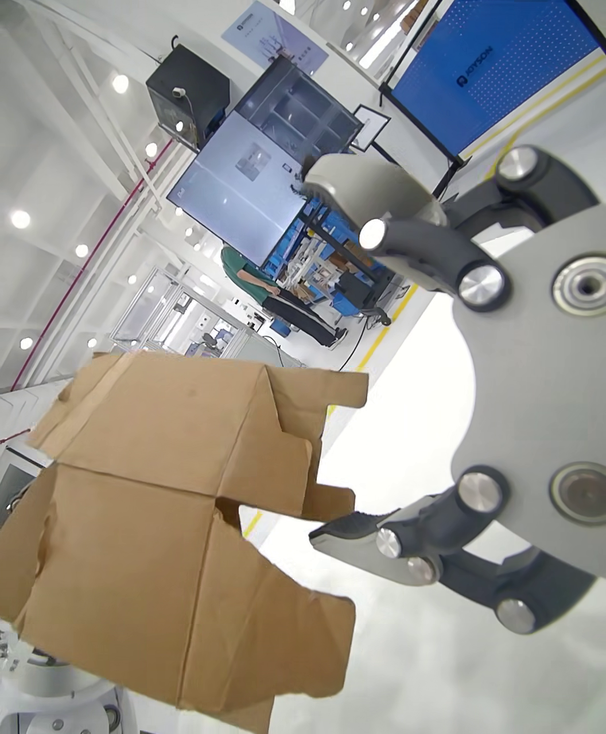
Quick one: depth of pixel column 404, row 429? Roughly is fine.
Around 42 centimeters
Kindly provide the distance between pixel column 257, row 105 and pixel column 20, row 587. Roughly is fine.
Around 303 centimeters
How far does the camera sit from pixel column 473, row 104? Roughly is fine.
Around 234 centimeters
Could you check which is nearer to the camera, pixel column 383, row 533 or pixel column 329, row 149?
Pixel column 383, row 533
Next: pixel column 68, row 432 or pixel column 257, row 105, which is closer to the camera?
Pixel column 68, row 432
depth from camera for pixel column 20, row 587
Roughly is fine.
Around 12 centimeters
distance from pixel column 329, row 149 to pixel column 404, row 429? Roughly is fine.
Around 267 centimeters
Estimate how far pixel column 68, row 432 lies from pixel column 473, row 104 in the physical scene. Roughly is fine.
Around 385 centimeters
